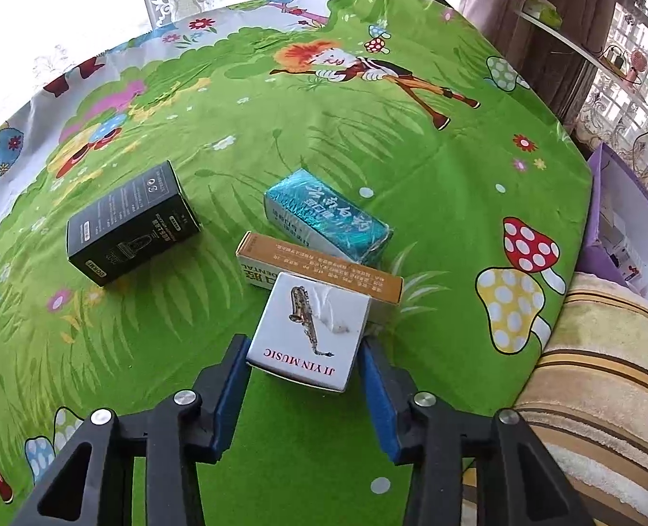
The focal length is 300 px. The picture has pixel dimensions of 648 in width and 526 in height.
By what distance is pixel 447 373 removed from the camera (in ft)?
0.465

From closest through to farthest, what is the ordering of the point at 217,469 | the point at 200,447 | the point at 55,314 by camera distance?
the point at 200,447
the point at 217,469
the point at 55,314

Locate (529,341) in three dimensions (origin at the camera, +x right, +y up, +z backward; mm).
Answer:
(131, -49, -149)

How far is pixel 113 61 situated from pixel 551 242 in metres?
0.594

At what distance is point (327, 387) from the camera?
0.328ft

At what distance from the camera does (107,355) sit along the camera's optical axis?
0.136 m

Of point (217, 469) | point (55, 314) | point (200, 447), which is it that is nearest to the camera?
point (200, 447)

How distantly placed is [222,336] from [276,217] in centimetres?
7.4

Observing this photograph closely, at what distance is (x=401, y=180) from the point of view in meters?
0.206

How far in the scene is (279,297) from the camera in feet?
0.380

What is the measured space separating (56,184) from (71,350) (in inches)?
8.04

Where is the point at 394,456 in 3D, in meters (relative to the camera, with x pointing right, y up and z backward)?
(0.020, -0.053, -0.066)

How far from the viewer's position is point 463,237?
183mm

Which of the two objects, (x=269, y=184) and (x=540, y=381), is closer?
(x=540, y=381)

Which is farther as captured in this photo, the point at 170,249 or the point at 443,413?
the point at 170,249

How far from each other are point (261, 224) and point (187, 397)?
0.127 metres

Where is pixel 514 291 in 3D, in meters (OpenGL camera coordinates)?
(0.126, -0.018, -0.165)

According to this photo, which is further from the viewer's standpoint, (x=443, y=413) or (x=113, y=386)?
(x=113, y=386)

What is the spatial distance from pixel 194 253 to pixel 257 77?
0.789 ft

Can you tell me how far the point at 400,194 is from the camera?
19.9cm

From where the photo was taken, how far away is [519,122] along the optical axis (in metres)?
0.264

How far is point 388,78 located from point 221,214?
0.252m

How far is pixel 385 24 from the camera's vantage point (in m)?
0.326
